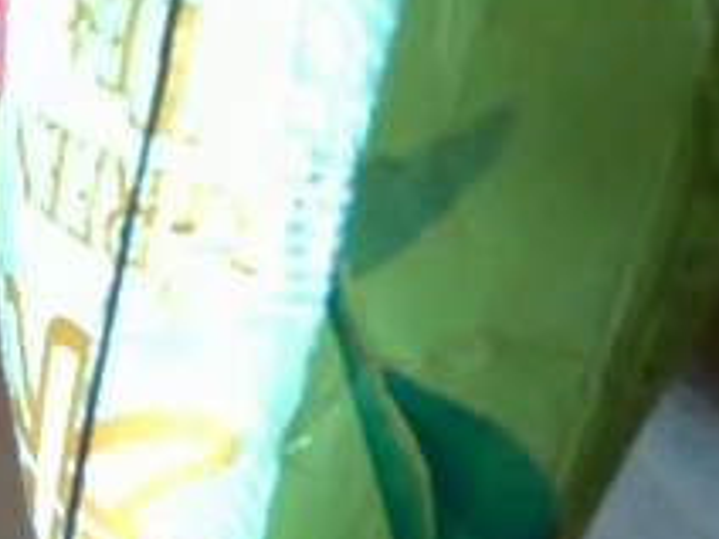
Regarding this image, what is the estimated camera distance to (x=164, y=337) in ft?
0.221

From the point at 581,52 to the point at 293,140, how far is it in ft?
0.055

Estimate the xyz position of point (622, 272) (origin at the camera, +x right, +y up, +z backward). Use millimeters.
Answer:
(15, 0, -66)

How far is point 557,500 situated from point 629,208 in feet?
0.061

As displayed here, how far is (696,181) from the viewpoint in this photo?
0.067m

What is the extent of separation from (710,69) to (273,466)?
34 millimetres

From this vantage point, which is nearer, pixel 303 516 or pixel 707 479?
pixel 303 516

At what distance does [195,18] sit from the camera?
63mm

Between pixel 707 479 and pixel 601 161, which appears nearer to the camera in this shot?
pixel 601 161

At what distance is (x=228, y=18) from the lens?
62 mm

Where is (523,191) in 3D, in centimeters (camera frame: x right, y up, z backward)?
(0.9, 0.4, -6.3)

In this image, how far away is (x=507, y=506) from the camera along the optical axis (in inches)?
2.71

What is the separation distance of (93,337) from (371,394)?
1.8 cm

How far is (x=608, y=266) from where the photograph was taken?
0.066 metres

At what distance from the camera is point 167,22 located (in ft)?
0.210

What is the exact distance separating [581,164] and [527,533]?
23 millimetres

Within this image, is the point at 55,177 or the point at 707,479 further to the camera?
the point at 707,479

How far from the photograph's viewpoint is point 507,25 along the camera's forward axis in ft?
0.199

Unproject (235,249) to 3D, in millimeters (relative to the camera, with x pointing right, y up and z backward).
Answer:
(-7, 1, -65)

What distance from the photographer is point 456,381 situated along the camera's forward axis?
66 millimetres
